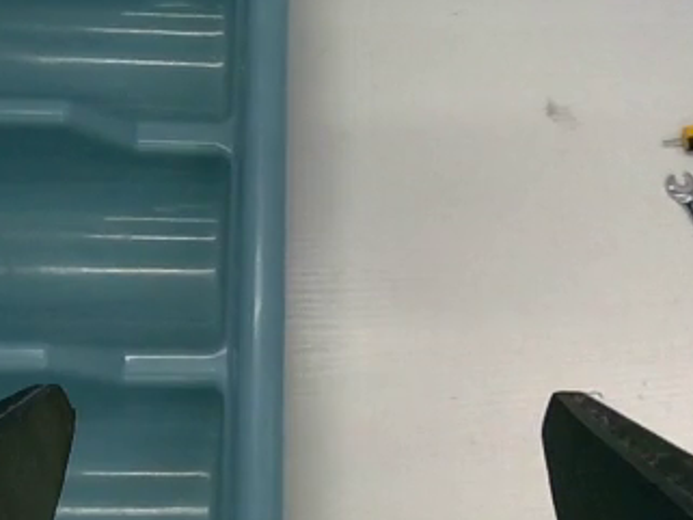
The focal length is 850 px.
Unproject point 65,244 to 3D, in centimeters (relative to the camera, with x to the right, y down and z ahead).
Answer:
(-15.2, -0.8, 45.6)

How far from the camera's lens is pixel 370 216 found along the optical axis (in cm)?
48.9

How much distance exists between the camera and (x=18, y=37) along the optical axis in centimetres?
48.8

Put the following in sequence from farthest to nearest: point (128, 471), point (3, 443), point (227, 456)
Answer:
point (128, 471) → point (227, 456) → point (3, 443)

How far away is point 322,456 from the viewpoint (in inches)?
17.47

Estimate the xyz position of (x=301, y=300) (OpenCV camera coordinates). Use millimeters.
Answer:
(-25, 23, 469)

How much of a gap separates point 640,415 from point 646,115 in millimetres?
185

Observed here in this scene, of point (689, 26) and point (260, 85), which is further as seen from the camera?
point (689, 26)

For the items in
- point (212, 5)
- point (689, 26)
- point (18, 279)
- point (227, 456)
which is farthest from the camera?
point (689, 26)

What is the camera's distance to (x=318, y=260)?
47.8cm

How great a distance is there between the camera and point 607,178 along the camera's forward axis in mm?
508

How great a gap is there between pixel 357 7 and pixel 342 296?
0.611 feet

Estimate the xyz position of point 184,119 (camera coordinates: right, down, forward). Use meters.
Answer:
(-0.092, -0.079, 0.485)

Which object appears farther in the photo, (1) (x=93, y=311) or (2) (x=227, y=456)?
(1) (x=93, y=311)

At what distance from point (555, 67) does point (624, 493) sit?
456mm

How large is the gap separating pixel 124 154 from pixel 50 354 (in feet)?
0.37

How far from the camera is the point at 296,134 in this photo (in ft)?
1.64

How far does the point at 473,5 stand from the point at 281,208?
227mm

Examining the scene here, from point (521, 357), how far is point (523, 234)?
73 mm

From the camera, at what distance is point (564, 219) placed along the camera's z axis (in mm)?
498

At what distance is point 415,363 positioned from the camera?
18.26 inches

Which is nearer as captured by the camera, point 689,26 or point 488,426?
point 488,426

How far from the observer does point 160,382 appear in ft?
1.31
